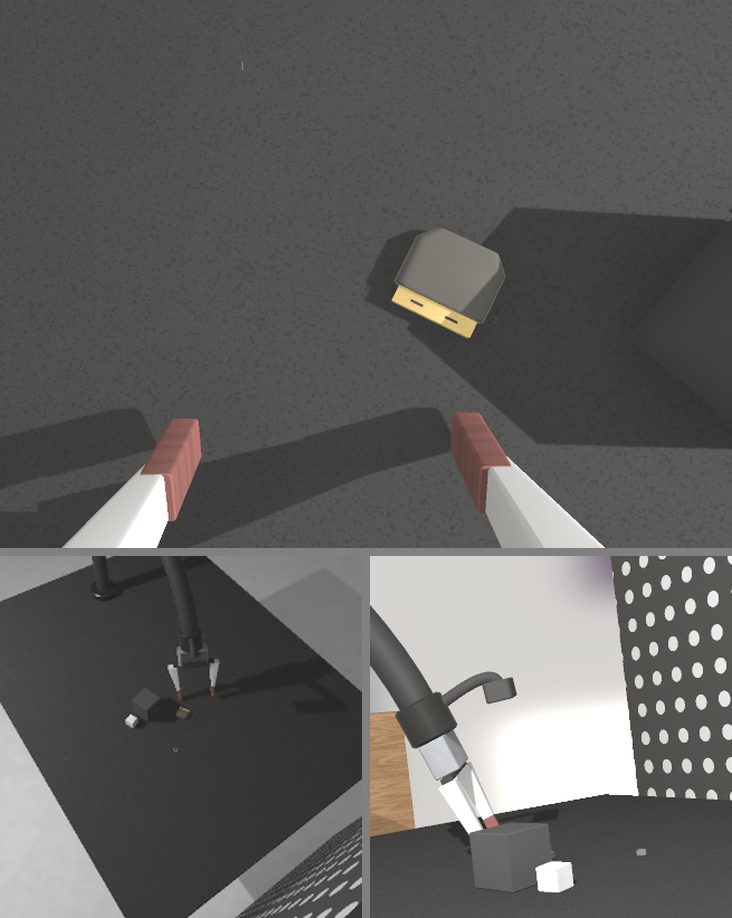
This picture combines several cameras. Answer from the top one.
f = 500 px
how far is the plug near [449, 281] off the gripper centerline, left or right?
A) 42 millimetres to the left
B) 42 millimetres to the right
B)
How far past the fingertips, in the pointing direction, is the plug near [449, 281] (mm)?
16 millimetres
